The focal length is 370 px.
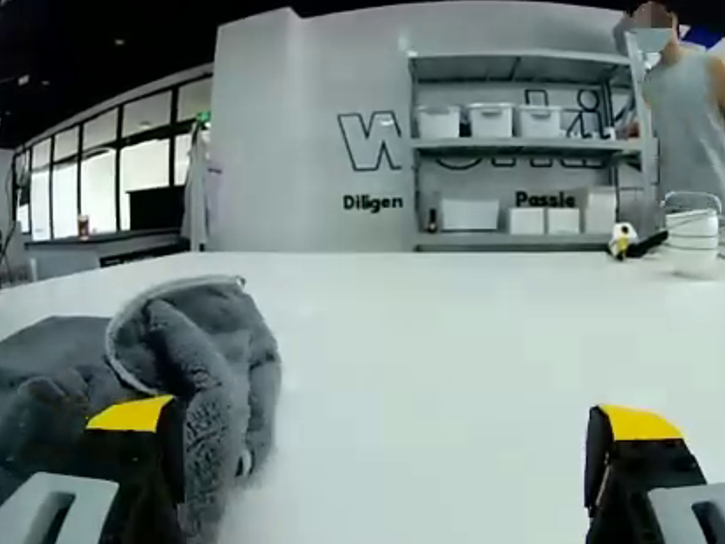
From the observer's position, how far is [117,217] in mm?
4079

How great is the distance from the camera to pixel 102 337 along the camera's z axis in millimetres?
341

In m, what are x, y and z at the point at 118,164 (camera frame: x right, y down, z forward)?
(-3.202, -1.316, 3.950)

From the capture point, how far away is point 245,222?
2.88m

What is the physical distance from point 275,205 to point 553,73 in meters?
2.31

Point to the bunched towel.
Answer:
(171, 354)

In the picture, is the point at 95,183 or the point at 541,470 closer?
the point at 541,470

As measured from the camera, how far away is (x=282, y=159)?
9.023ft

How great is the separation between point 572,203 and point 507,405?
2675mm

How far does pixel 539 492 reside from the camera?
0.14 metres

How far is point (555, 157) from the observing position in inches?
93.76

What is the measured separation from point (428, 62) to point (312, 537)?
2.41 metres

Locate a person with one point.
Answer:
[683,117]

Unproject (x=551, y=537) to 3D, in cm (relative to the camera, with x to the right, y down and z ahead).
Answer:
(7.8, 11.6, 11.3)

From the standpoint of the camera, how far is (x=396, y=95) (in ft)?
8.51

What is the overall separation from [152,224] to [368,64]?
288.4 cm

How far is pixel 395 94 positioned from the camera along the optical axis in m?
2.60

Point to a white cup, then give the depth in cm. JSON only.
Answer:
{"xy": [692, 240], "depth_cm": 49.8}

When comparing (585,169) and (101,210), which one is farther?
(101,210)
